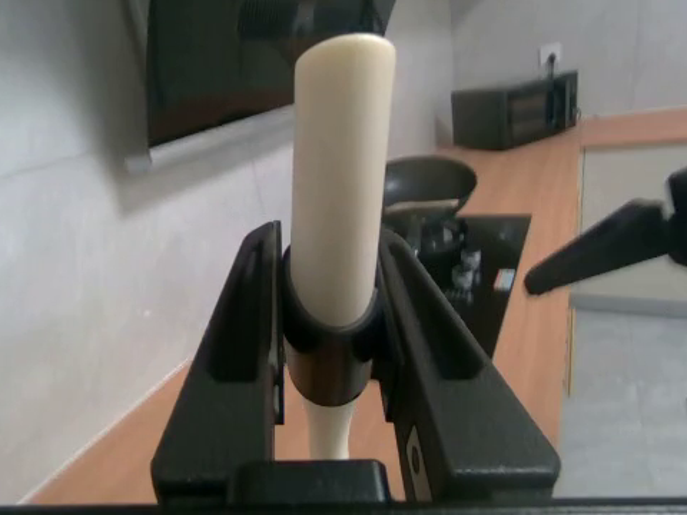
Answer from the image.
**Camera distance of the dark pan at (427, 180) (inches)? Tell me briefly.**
The camera sees the dark pan at (427, 180) at a depth of 44.9 in.

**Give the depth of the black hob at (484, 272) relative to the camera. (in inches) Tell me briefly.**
The camera is separated from the black hob at (484, 272) by 35.8 in.

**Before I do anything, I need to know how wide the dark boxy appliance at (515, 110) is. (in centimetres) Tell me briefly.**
Edge to edge, the dark boxy appliance at (515, 110) spans 19.5 cm.

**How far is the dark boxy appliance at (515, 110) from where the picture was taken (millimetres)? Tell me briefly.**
The dark boxy appliance at (515, 110) lies at roughly 1497 mm from the camera.

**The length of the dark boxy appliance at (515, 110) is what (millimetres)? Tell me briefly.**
The object referred to as the dark boxy appliance at (515, 110) is roughly 406 mm long.

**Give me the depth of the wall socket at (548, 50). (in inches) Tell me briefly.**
In camera coordinates, the wall socket at (548, 50) has a depth of 63.7 in.

